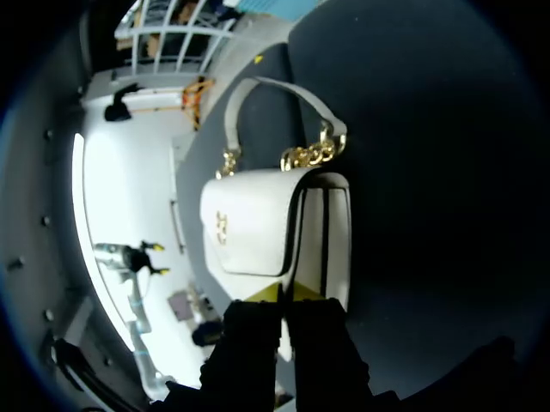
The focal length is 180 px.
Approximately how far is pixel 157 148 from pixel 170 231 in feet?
4.512

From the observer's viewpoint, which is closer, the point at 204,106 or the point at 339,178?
the point at 339,178

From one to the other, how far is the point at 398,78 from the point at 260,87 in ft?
0.515

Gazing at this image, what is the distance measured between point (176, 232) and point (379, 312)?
2.936 meters

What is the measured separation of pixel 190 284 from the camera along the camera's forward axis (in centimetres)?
283.7

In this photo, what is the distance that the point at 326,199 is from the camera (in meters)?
0.120

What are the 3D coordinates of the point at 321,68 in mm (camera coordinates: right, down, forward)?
(32, -118, 111)

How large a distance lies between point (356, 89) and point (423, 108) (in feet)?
0.161

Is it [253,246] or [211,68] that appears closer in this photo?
[253,246]

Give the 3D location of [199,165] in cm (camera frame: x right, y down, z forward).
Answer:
(-21.3, -12.4, 42.5)

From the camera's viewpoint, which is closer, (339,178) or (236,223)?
(339,178)

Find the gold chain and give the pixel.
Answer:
[309,154]

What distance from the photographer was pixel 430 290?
0.080 meters

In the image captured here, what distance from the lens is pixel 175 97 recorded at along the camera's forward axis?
2.313 metres

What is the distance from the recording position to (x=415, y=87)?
0.066m

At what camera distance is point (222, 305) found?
0.548 m

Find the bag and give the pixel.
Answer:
(259,227)

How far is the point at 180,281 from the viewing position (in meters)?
2.741

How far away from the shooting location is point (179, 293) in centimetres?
270.0
